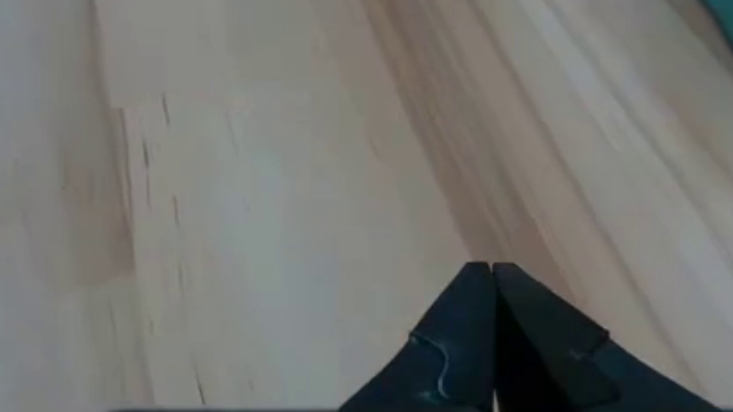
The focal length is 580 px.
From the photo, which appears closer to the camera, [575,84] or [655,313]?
[655,313]

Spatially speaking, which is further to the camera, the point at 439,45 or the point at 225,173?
the point at 439,45

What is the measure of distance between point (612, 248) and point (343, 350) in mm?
102

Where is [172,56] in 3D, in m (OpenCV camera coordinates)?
(-0.082, -0.064, 0.256)

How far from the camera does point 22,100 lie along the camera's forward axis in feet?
0.809

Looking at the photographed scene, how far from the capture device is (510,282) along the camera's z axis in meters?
0.092

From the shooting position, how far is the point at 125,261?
0.210m

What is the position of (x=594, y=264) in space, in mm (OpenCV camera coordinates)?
(82, 21, 201)

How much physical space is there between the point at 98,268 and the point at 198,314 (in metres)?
0.040

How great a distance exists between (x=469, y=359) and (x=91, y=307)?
170mm

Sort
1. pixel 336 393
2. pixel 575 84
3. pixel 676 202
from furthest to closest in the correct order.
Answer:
1. pixel 575 84
2. pixel 676 202
3. pixel 336 393

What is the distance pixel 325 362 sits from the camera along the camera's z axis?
0.622 ft

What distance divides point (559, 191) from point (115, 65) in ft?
0.626

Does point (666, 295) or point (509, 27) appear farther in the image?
point (509, 27)

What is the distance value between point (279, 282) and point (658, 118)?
167 mm

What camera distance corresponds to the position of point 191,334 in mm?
197

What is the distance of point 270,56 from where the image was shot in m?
0.254

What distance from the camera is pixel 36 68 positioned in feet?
0.835

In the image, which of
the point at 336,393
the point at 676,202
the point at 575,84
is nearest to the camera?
the point at 336,393

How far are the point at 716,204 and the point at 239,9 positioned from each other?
0.719 ft

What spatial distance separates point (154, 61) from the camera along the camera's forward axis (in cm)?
25.5

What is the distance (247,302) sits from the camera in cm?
20.1

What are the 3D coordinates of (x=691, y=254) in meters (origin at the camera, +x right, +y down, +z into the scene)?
(0.119, 0.018, 0.201)
